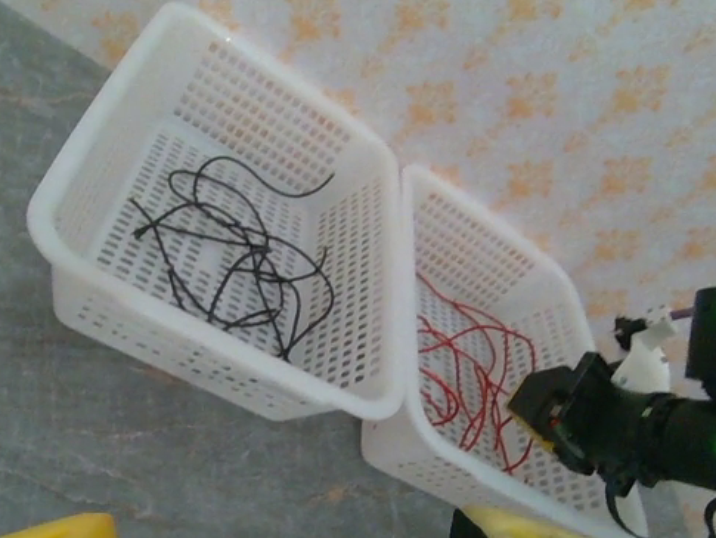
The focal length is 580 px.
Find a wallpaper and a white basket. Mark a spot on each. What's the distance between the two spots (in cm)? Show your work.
Wallpaper: at (582, 96), depth ≈ 54.8 cm
White basket: at (191, 96), depth ≈ 56.6 cm
Offset across the image ≈ 37.5 cm
Depth offset = 56.6 - 54.8 = 1.8 cm
Distance = √(offset across the image² + depth offset²) = √(37.5² + 1.8²) = 37.5 cm
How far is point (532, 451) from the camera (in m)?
0.583
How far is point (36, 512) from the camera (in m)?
0.331
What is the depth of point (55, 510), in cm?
33.7
